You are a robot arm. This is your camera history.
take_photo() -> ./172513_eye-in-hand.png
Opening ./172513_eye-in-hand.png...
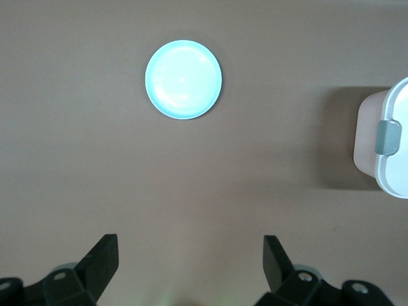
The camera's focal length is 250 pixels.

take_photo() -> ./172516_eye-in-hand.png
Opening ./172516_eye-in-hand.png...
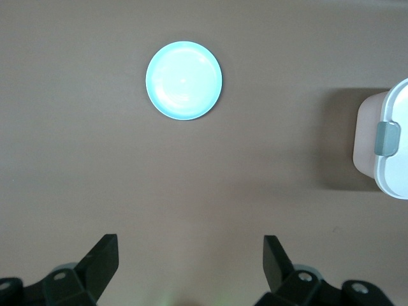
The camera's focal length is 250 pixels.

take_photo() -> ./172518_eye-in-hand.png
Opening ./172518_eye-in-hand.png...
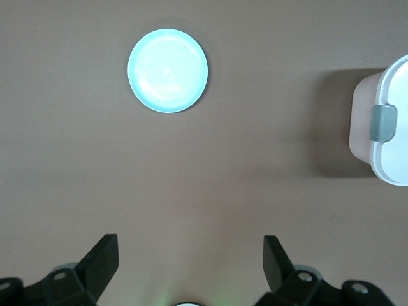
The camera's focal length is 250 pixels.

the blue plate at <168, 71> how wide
Approximately 18.6 cm.
